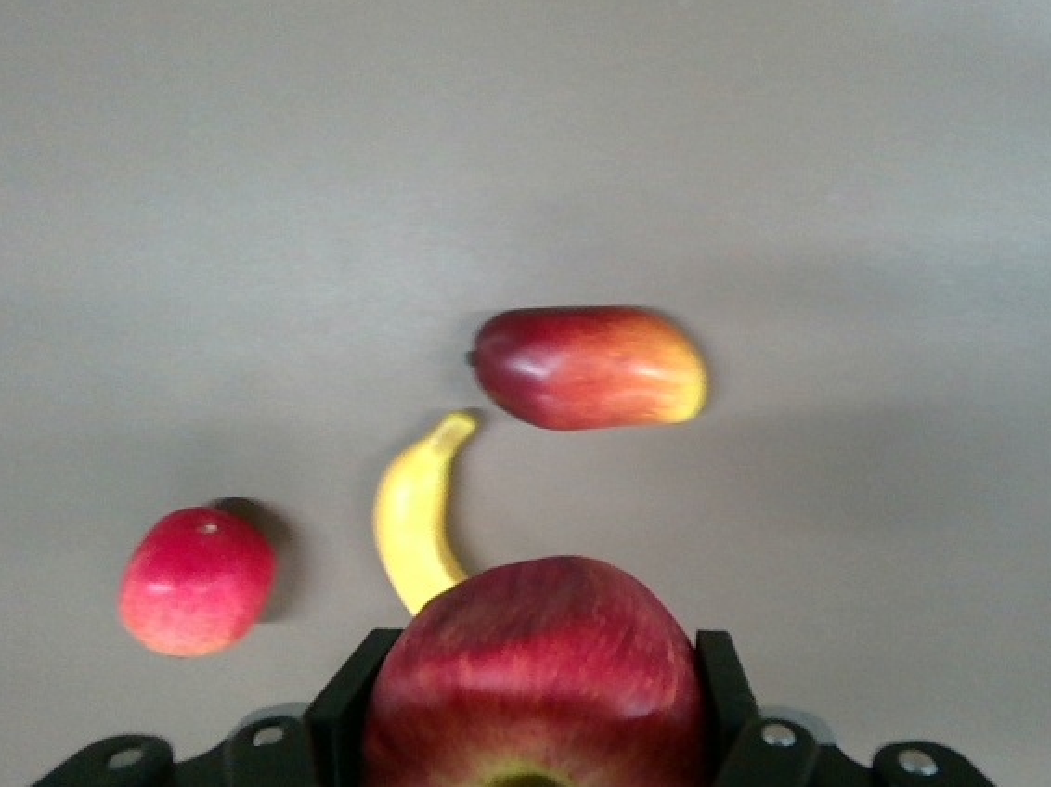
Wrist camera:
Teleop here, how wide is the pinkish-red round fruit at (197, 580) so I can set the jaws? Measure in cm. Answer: In reality, the pinkish-red round fruit at (197, 580) is 7.2 cm wide.
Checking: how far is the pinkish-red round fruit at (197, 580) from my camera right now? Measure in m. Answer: Along the camera's viewing axis, the pinkish-red round fruit at (197, 580) is 0.374 m out.
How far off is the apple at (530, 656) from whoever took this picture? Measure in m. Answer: Measured from the camera, the apple at (530, 656) is 0.123 m away.
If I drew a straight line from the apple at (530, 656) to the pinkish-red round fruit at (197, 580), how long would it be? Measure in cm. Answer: Measured point to point, the apple at (530, 656) and the pinkish-red round fruit at (197, 580) are 32.2 cm apart.
